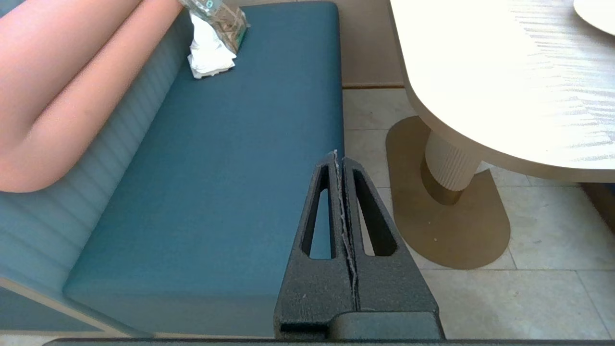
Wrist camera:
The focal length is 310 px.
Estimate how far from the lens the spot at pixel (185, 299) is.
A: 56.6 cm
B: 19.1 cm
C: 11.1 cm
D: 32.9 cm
A
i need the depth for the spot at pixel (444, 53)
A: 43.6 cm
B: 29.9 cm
A
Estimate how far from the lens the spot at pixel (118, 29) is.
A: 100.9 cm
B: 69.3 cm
B
